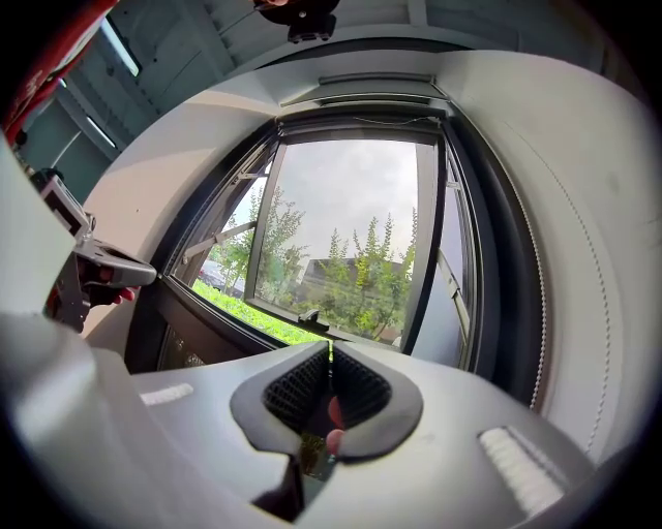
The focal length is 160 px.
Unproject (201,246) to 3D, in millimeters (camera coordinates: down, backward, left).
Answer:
(-59, -418, 414)

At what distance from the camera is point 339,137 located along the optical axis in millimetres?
548

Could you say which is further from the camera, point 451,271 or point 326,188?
point 326,188

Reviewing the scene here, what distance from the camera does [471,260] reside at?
0.235m

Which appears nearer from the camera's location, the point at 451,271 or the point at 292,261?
the point at 451,271

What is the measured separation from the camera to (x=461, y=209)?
1.026 feet

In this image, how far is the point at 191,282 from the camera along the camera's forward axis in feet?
1.380

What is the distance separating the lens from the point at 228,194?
18.53 inches

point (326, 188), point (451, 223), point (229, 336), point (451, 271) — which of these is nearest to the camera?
point (229, 336)

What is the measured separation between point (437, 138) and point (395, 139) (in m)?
0.156

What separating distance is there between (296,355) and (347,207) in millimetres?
542

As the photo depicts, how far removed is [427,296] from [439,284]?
0.047 m

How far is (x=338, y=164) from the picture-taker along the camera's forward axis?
0.561 meters

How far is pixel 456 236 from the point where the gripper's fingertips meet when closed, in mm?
422

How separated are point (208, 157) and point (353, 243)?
1.866 ft

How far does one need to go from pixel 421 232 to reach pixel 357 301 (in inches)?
12.68

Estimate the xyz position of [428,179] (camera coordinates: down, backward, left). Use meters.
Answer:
(-0.307, -0.468, -0.351)

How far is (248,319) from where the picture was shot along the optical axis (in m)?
0.779

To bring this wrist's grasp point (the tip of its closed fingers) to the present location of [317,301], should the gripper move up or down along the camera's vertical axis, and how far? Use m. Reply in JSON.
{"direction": "down", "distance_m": 0.085}

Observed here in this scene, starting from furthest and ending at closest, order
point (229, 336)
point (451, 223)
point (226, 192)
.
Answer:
1. point (226, 192)
2. point (451, 223)
3. point (229, 336)

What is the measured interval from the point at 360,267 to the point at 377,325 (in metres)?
0.218

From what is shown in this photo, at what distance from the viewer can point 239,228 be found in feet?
1.813

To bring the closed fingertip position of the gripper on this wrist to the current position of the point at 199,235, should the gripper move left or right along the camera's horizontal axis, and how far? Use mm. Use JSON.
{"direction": "left", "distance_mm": 402}

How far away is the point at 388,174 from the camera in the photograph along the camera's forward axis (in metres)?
0.510

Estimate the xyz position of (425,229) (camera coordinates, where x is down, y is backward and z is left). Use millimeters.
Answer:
(-117, -476, -320)

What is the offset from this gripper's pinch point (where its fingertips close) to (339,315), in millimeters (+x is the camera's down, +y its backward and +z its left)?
(134, -451, -40)

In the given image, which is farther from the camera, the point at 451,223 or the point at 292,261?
the point at 292,261
